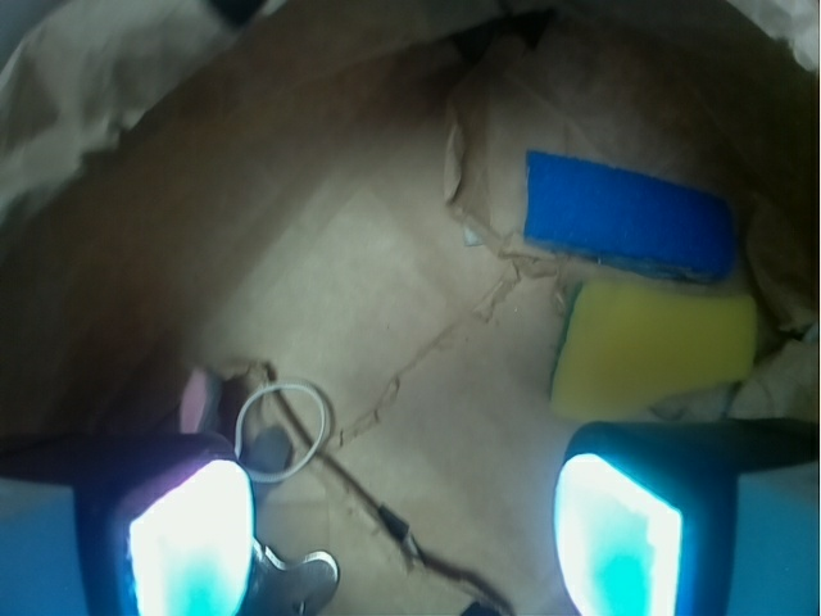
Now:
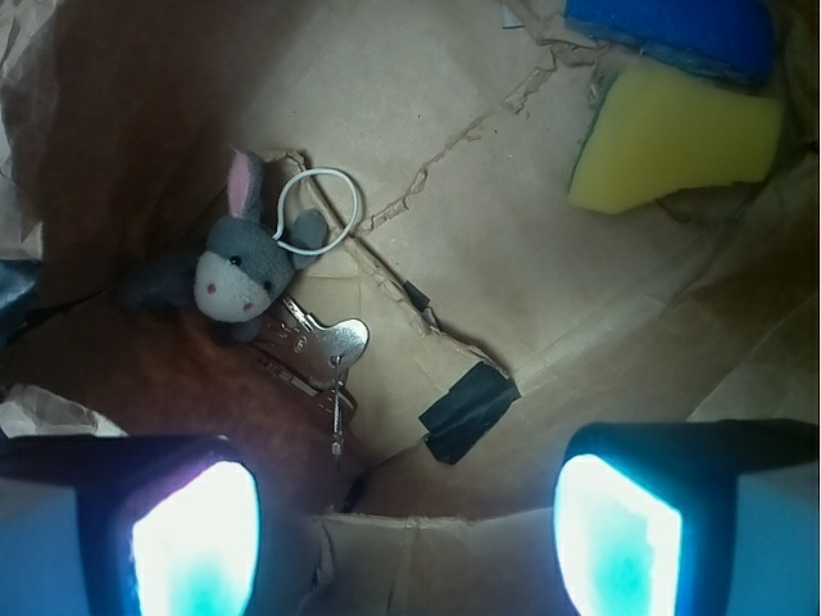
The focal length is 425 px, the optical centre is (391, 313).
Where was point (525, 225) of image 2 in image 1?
[508, 434]
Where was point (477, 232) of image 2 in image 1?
[458, 444]
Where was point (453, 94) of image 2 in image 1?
[421, 306]
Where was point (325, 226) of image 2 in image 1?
[288, 444]
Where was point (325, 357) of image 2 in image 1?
[286, 604]
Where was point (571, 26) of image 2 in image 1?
[530, 243]
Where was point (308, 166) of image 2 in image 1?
[272, 379]
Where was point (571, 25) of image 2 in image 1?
[530, 242]
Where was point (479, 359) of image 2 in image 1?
[472, 599]
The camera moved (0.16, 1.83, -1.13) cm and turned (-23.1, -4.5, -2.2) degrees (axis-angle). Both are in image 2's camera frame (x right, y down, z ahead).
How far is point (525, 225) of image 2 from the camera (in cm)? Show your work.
Match in image 1: (508, 434)
Lens distortion: small
With the camera's turn undone = (508, 434) rotated by (23.1, 4.5, 2.2) degrees = (539, 265)
Shift in y = 265 − 225 = 40 px
Pixels from centre = 265 − 313 = -48 px
Depth = (focal length × move down − pixels from centre × move ahead) ÷ shift = (425 × 1.83 − (-48) × (-1.13)) ÷ 40 = (777.75 − 54.24) ÷ 40 = 723.51 ÷ 40 = 18.1 cm
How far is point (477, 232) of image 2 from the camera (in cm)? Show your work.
Match in image 1: (458, 444)
Lens distortion: small
With the camera's turn undone = (458, 444) rotated by (23.1, 4.5, 2.2) degrees = (488, 272)
Shift in y = 272 − 232 = 40 px
Pixels from centre = 272 − 313 = -41 px
Depth = (focal length × move down − pixels from centre × move ahead) ÷ shift = (425 × 1.83 − (-41) × (-1.13)) ÷ 40 = (777.75 − 46.33) ÷ 40 = 731.42 ÷ 40 = 18.3 cm
